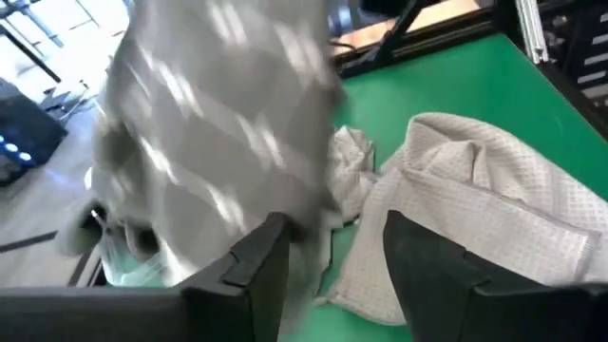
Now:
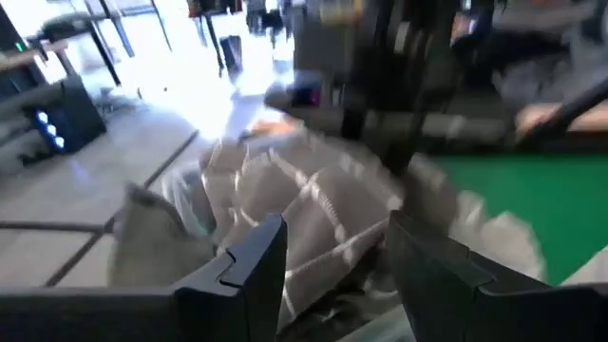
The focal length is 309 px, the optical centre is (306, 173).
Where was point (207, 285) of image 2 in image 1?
on the gripper
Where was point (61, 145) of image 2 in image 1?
[28, 159]
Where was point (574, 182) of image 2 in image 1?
[409, 83]
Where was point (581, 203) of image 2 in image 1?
[409, 99]
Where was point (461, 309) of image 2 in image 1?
on the gripper
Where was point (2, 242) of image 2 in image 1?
[15, 260]
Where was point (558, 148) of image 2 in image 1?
[403, 55]
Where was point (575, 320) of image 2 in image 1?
on the gripper
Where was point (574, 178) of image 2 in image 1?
[410, 78]
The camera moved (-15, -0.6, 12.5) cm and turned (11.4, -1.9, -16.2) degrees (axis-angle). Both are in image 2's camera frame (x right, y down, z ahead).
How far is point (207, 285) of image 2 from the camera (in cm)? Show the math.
Match in image 1: it moves with the camera, so can't triangulate
Depth by eye ≈ 5.8 cm
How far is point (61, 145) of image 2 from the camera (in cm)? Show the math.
Match in image 1: (28, 159)
Lens distortion: small
With the camera's turn undone = (28, 159) rotated by (-11.4, 1.9, 16.2) degrees = (55, 147)
Parallax in x = 55 - 61 = -6 px, too small to triangulate
Depth by eye ≈ 283.0 cm
